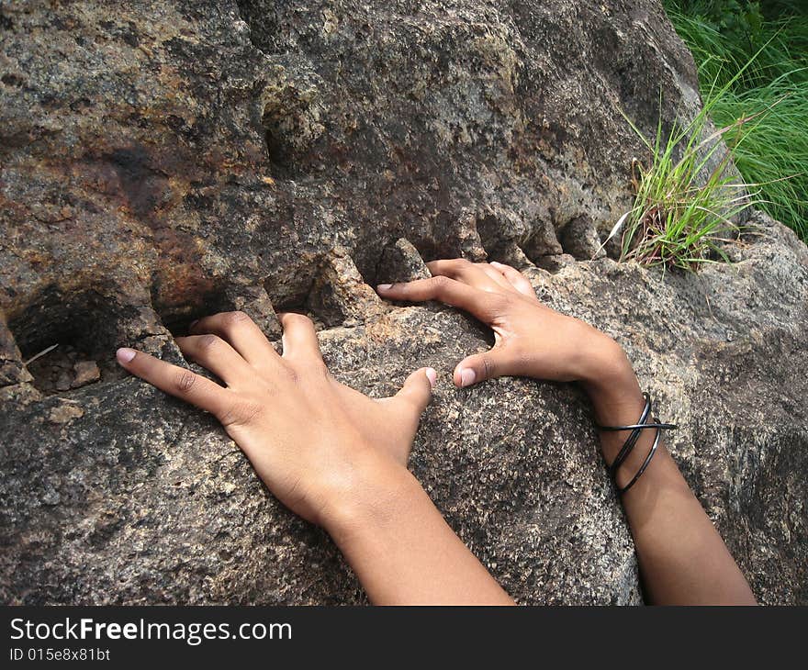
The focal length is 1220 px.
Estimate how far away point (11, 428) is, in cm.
62.1
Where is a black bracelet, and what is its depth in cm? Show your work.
Position in the image: (634, 441)
Endpoints: (617, 491), (650, 397)
Span in the image = √((650 - 617)² + (491 - 397)²) = 100 px
Physical span ≈ 6.3 cm
Distance = focal length · physical span / span in the image = 1220 · 6.3 / 100 = 76.9 cm
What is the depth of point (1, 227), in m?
0.643
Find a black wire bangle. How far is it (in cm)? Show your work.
Position in the image: (638, 427)
Endpoints: (597, 428), (678, 426)
Span in the image = √((678 - 597)² + (428 - 426)²) = 81 px
Physical span ≈ 5.2 cm
Distance = focal length · physical span / span in the image = 1220 · 5.2 / 81 = 78.3 cm
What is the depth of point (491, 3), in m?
0.896
